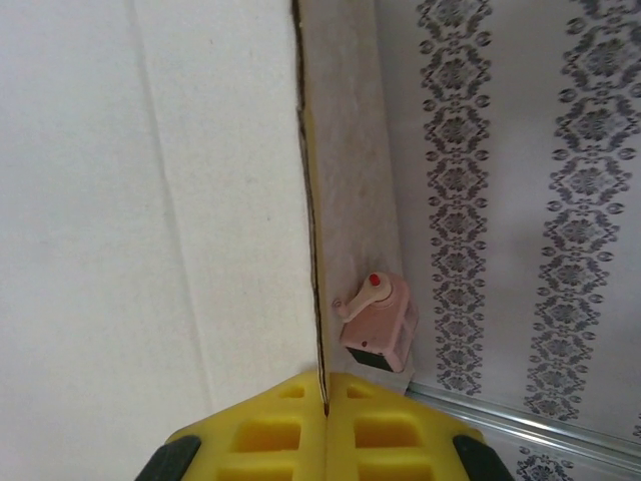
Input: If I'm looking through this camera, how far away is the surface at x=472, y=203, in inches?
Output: About 18.7 inches.
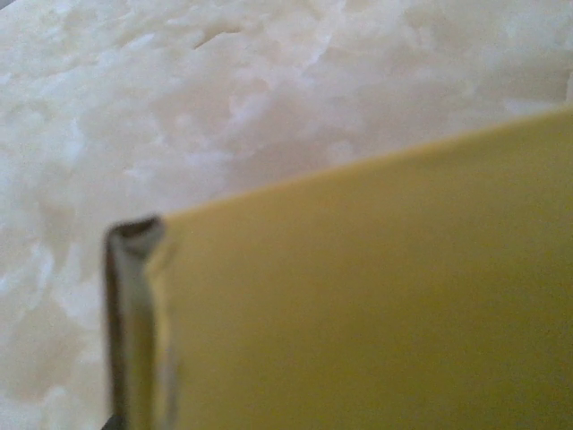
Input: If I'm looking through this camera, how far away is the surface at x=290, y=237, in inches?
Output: About 5.7 inches.
